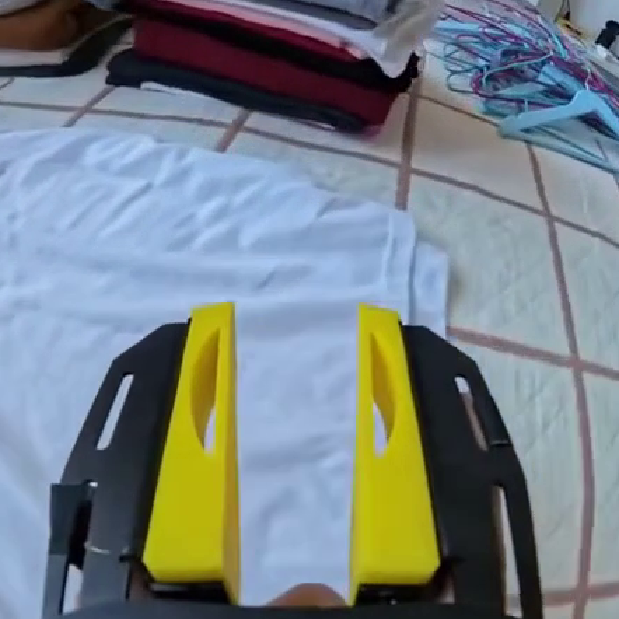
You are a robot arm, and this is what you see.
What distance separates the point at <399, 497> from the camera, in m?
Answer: 0.07 meters.
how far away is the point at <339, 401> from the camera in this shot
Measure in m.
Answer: 0.24 meters.
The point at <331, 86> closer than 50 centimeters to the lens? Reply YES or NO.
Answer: YES.
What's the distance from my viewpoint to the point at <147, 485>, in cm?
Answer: 7 centimeters.
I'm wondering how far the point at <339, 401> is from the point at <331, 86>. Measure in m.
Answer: 0.29 meters.
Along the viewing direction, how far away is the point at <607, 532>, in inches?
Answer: 9 inches.
